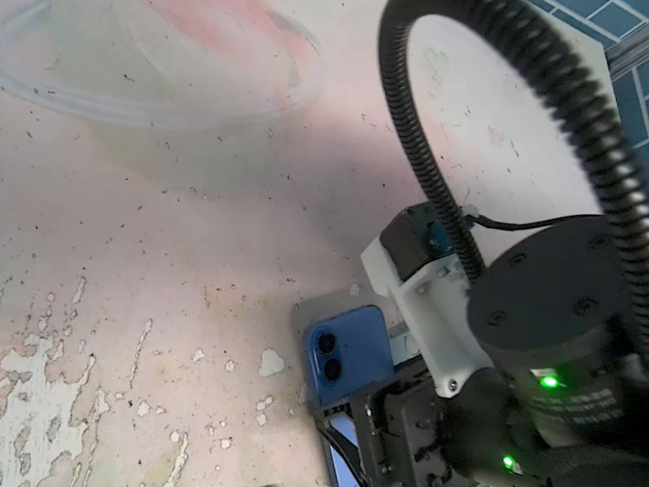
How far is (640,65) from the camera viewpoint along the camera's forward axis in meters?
0.88

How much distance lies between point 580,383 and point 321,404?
0.21 metres

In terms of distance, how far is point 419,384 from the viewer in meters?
0.25

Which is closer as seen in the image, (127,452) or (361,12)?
(127,452)

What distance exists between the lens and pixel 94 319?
0.933ft

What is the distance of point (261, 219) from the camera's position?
37.8 cm

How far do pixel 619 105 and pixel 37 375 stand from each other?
0.95 meters

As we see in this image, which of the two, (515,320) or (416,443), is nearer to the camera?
(515,320)

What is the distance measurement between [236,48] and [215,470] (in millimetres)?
307

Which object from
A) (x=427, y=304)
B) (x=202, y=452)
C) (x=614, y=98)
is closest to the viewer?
(x=427, y=304)

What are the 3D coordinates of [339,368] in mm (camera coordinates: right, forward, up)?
(9, 327, -81)

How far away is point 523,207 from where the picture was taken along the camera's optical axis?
594 millimetres

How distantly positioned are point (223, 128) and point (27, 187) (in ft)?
0.48

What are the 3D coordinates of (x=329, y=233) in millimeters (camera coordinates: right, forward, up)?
(2, 413, 4)

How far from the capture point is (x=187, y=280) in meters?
0.33

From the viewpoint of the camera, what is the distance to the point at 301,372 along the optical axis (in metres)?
0.35

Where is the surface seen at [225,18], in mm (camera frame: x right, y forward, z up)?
(-84, 424, 166)

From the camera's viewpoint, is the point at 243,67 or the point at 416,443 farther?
the point at 243,67

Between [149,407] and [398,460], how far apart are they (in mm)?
152

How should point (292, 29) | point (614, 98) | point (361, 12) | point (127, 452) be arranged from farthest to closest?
point (614, 98)
point (361, 12)
point (292, 29)
point (127, 452)

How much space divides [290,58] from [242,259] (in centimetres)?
18.7

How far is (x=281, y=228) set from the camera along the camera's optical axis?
0.39 meters

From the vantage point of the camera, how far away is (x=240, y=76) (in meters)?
0.41
